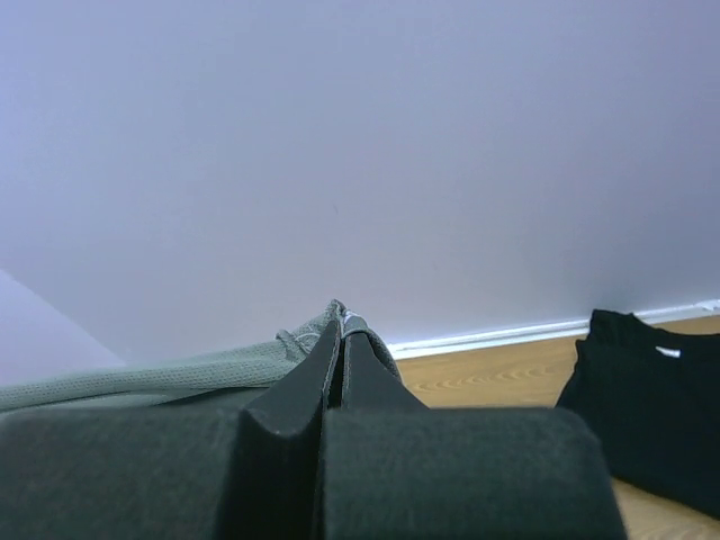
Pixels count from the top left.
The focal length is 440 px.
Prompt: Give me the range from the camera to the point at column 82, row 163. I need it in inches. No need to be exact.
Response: 25

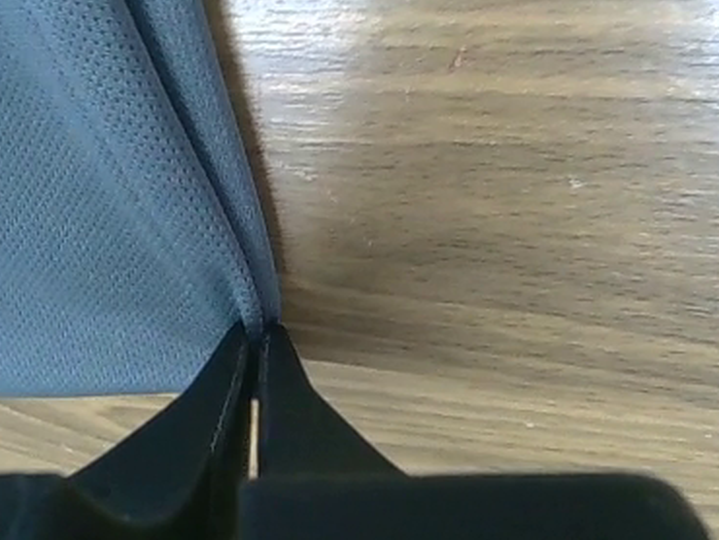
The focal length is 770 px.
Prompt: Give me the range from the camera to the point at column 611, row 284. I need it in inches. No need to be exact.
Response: 5

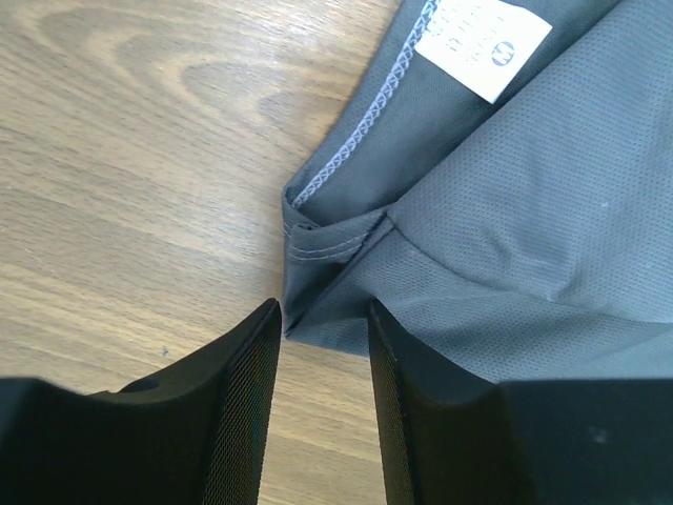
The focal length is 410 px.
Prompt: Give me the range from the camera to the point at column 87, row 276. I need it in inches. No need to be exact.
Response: 6

